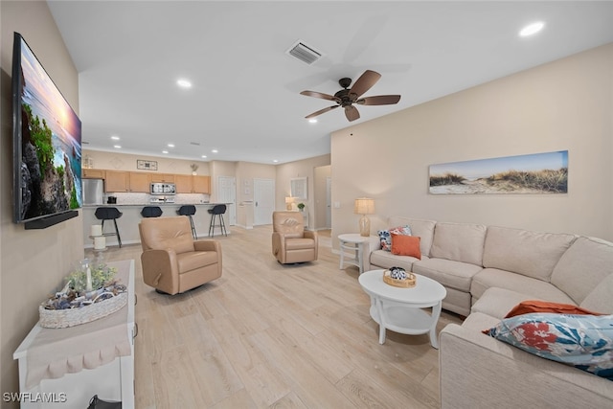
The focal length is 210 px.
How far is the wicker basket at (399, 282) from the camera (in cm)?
191.4
